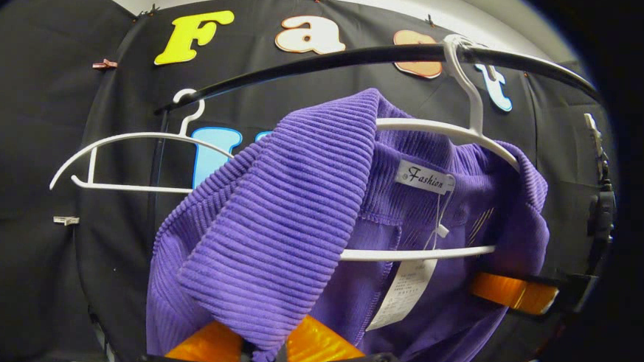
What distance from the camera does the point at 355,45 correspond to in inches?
26.73

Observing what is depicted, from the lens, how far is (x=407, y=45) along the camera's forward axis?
5.87 inches

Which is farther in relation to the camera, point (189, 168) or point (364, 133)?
point (189, 168)

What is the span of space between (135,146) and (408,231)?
84.3 centimetres

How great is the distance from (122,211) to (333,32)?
1.032 meters

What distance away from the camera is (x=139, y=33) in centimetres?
65.7

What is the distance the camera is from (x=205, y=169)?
62.5 cm

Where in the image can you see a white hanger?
[456, 131]

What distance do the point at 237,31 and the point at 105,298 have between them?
1.311m

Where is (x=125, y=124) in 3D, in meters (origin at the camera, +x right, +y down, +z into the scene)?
(-0.684, -0.255, 0.609)

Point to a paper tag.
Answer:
[405,293]

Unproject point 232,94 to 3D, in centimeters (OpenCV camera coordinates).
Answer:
(-25.7, -30.6, 63.4)

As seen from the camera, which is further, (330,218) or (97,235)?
(97,235)

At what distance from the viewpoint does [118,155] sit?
60.3 cm

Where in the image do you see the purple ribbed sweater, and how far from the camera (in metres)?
[279, 234], 0.075 metres

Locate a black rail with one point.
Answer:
(353, 57)

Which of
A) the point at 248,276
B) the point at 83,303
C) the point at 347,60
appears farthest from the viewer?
the point at 83,303

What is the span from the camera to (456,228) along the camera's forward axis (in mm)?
159

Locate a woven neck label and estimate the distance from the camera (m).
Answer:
(424, 178), 0.134 m

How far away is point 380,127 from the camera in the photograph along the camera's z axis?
0.108 meters

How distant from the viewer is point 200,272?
63 mm

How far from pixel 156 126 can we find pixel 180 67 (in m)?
0.266
